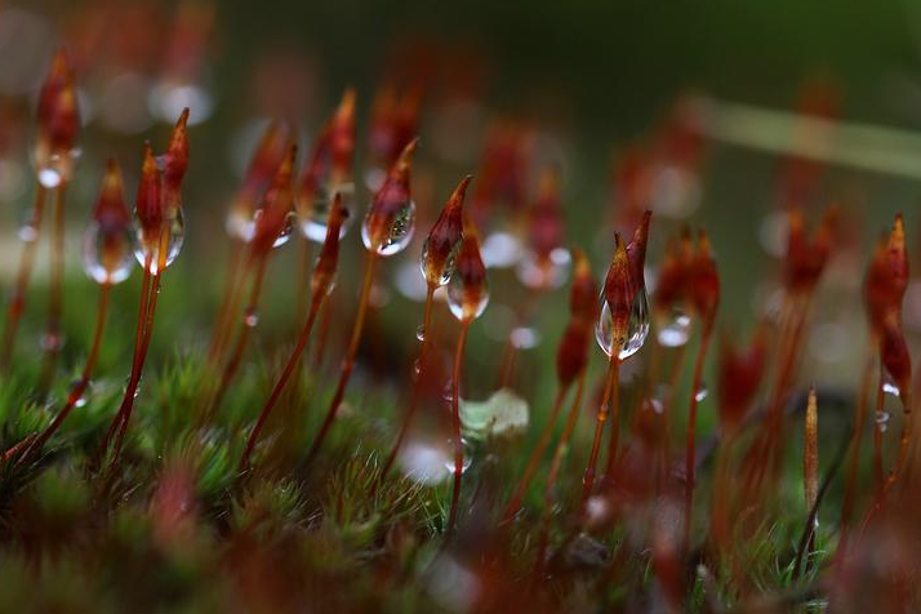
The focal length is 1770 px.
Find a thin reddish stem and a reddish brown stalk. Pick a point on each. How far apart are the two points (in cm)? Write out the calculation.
Thin reddish stem: pixel (690, 432), depth ≈ 7.5 cm
Reddish brown stalk: pixel (317, 296), depth ≈ 7.4 cm
Difference in the image plane ≈ 1.7 cm
Depth difference = 7.5 - 7.4 = 0.1 cm
Total distance = sqrt(difference in the image plane^2 + depth difference^2) = sqrt(1.7^2 + 0.1^2) = 1.7 cm
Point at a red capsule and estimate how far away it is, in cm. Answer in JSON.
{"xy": [57, 124], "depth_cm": 8.0}
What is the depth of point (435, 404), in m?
0.086
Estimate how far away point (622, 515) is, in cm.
7.2
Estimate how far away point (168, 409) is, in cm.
8.0
